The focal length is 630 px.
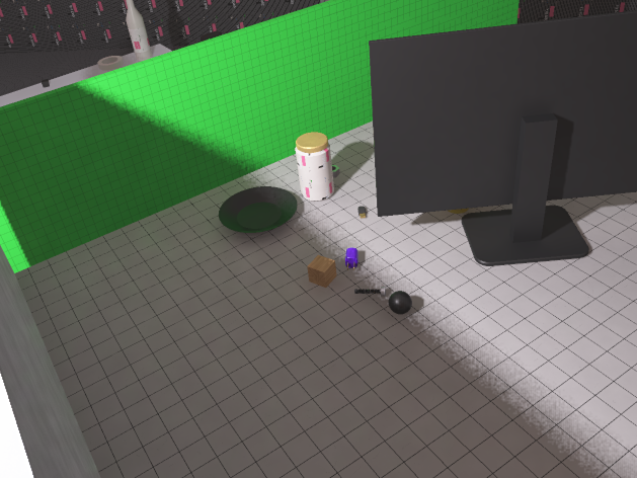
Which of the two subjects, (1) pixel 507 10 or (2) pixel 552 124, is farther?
(1) pixel 507 10

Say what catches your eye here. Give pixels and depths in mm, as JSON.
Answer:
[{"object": "ball", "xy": [400, 302], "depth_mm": 1148}, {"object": "plate", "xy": [257, 210], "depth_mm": 1475}, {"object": "cube", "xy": [322, 270], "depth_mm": 1230}, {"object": "monitor", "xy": [534, 122], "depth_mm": 1124}]

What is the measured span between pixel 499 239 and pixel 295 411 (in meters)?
0.561

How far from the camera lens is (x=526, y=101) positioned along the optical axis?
3.697 feet

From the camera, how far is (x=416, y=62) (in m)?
1.073

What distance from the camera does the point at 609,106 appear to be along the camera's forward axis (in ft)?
3.737

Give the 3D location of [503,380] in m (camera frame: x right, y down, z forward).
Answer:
(0.297, 0.226, 1.041)

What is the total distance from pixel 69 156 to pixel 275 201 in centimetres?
50.2

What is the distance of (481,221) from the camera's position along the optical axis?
1354 mm

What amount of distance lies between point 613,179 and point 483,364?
0.465 metres

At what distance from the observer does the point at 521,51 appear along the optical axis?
1.069 m

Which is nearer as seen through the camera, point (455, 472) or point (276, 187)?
point (455, 472)

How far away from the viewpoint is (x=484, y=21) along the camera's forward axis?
205.5 cm

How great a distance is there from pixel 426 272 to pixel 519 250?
0.188 meters

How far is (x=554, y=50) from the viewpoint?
107.0 centimetres

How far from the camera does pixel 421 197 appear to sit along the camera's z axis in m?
1.246

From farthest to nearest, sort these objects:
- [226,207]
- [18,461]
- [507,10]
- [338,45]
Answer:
[507,10] → [338,45] → [226,207] → [18,461]

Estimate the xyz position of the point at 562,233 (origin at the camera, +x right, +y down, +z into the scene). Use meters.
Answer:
(0.491, -0.012, 1.298)
